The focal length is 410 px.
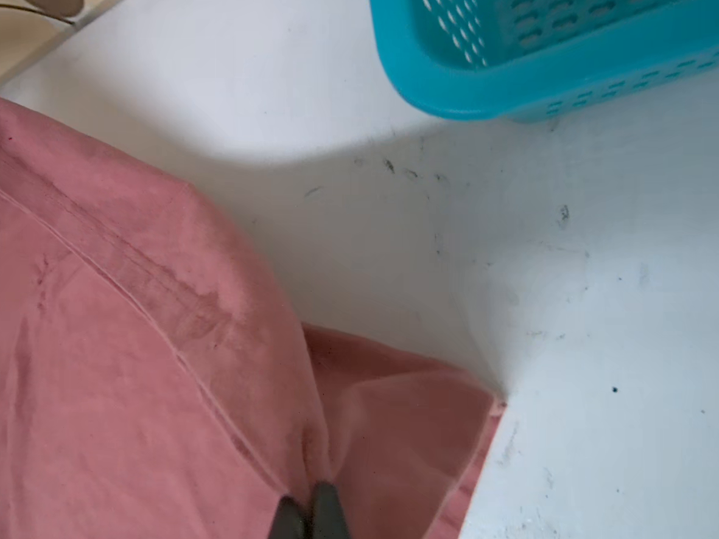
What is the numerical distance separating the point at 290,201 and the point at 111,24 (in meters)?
0.255

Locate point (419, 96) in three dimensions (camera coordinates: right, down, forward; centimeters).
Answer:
(1.8, -5.1, 13.2)

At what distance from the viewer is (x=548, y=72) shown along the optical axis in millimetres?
128

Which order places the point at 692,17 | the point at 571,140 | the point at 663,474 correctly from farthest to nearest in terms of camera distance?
the point at 571,140 → the point at 663,474 → the point at 692,17

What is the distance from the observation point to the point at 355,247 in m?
0.241

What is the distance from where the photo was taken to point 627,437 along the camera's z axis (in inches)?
7.51

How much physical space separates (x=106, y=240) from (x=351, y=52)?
0.194m

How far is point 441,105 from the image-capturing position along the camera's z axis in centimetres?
13.1

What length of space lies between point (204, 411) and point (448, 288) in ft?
0.588

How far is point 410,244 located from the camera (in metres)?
0.231

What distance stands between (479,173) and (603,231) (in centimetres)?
6.1

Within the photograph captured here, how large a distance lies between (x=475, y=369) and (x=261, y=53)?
23.7cm

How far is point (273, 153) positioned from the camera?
268mm

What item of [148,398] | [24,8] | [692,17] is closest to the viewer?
[692,17]

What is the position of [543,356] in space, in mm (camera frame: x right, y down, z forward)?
(85, 39, 204)

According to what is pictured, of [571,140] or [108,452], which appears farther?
[108,452]

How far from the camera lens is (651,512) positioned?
185 millimetres

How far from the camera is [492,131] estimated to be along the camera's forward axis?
0.224 m

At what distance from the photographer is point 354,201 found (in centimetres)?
24.5

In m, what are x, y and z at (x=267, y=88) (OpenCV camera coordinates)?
(-0.064, -0.116, 0.275)

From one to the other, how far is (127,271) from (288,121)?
13.8 centimetres

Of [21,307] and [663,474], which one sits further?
[21,307]

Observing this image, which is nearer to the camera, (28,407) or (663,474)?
(663,474)
